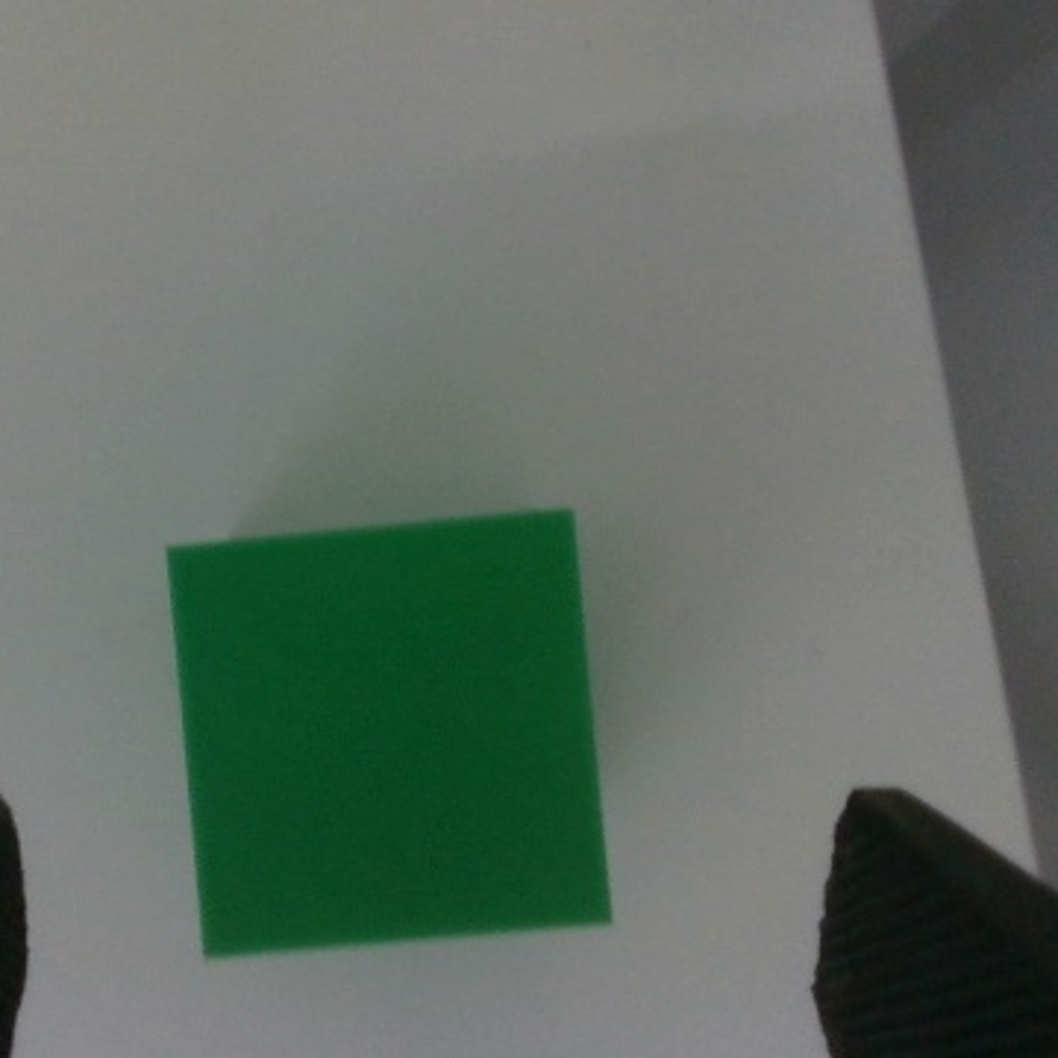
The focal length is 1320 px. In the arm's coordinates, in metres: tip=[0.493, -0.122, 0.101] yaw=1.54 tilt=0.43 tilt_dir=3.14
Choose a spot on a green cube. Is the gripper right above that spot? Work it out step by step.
Green cube: pixel (386, 730)
Going straight down, the gripper lands at: (408, 836)
Error right in the picture ≈ -0.002 m
Error up in the picture ≈ 0.012 m
Picture right, in the arm's axes = (cos(yaw), sin(yaw)) = (cos(1.54), sin(1.54)) = (0.031, 1.000)
Picture up, in the arm's axes = (-sin(yaw), cos(yaw)) = (-1.000, 0.031)
Move = error right * picture right + error up * picture up = -0.002 * (0.031, 1.000) + 0.012 * (-1.000, 0.031) = (-0.012, -0.002) m
Goal = tip + move = (0.493, -0.122) + (-0.012, -0.002) = (0.481, -0.124) m
Length of the move = sqrt((-0.012)^2 + (-0.002)^2) = 0.012 m
Lined up (within 0.02 m)? 0.012 < 0.02, so yes
